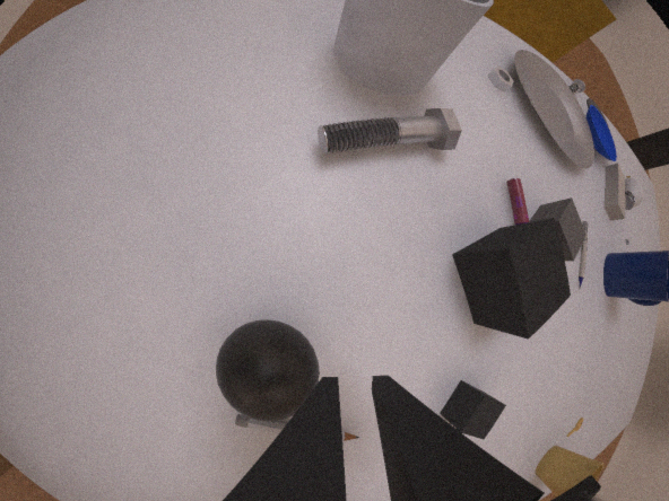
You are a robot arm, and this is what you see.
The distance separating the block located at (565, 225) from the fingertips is 21.4 cm.
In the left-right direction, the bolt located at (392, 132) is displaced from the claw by 3.1 cm to the right.
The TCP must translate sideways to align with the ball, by 3.8 cm to the left.
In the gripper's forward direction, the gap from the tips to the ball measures 1.0 cm.
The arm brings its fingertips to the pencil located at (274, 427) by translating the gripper 4.7 cm to the left, 7.1 cm down and 4.5 cm forward.
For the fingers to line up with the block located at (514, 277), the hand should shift 9.6 cm to the right.
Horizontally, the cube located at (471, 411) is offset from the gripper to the right.
